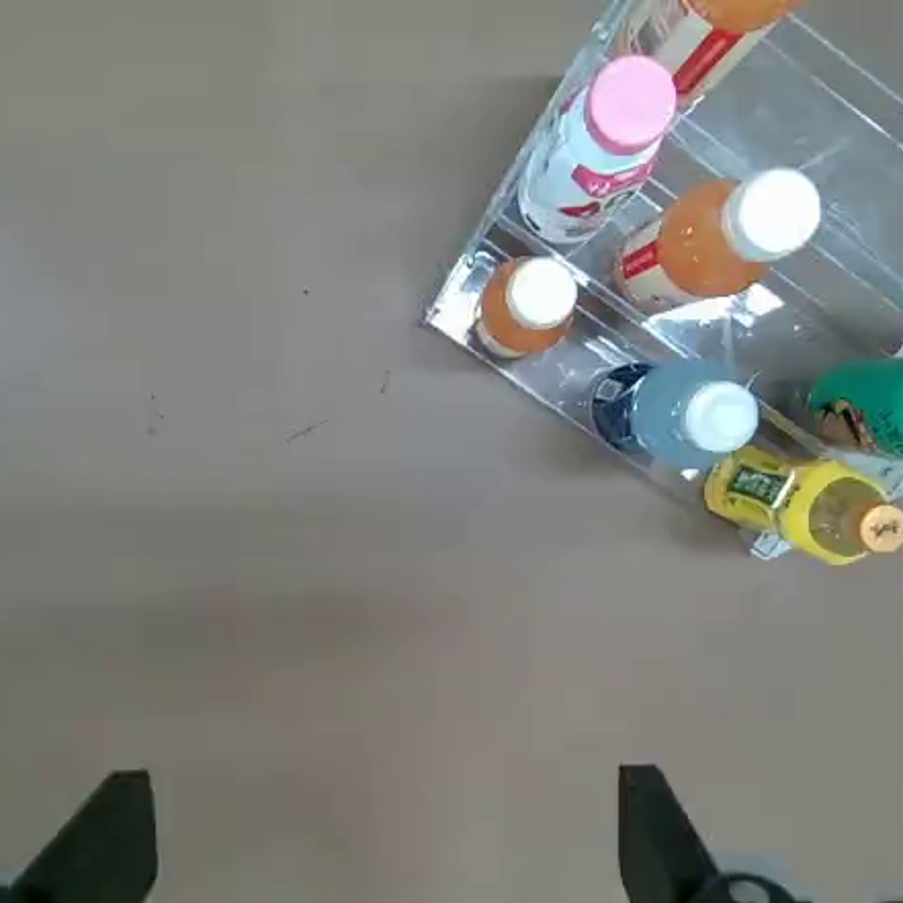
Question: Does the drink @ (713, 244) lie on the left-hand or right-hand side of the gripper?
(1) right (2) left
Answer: 1

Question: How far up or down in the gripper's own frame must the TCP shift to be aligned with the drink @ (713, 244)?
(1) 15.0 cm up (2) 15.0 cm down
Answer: 1

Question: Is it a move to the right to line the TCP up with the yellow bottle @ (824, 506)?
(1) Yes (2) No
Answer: 1

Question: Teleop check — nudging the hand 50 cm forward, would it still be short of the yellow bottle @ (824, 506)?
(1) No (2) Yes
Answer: 1

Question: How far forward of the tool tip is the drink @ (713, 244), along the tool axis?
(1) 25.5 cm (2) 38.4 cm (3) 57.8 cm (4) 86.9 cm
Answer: 1

